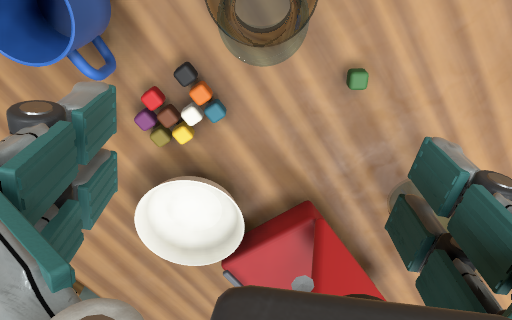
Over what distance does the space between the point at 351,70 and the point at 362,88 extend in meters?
0.03

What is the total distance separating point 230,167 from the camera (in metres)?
0.50

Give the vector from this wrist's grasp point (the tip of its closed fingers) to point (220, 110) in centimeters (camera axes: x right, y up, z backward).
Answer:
(-4.7, 6.1, -28.4)

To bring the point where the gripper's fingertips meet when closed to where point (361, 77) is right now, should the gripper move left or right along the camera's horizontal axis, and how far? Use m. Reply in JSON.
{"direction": "right", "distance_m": 0.117}

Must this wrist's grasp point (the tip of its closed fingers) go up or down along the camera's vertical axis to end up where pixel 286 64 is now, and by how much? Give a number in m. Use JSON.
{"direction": "up", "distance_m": 0.115}

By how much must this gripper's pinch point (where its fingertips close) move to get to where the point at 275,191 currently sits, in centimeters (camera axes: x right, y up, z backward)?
(2.4, -4.4, -36.8)

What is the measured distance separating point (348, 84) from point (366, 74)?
23 millimetres

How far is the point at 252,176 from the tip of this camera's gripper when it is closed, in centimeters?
35.6

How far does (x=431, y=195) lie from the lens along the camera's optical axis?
133mm

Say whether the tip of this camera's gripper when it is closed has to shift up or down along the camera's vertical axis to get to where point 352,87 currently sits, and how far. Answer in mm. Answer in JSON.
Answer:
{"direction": "up", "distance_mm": 86}

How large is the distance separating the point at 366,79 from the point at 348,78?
20 mm

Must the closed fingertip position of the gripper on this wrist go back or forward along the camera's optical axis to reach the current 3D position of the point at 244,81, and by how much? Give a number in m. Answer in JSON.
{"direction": "forward", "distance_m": 0.288}

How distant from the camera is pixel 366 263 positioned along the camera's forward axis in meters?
0.59

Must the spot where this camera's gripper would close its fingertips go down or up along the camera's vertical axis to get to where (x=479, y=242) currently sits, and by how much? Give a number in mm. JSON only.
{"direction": "down", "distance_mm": 23}

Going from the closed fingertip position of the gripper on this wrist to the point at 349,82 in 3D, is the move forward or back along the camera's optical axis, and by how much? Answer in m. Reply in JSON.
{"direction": "forward", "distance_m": 0.268}

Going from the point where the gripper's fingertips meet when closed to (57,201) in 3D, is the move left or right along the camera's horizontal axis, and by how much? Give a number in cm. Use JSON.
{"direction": "left", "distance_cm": 6.7}

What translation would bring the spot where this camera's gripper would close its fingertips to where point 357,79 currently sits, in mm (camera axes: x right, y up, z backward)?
(113, 94, -263)

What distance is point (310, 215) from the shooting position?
1.600ft

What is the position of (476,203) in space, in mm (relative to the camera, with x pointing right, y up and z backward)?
(67, -13, -110)

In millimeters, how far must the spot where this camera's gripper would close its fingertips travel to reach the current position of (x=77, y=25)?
262
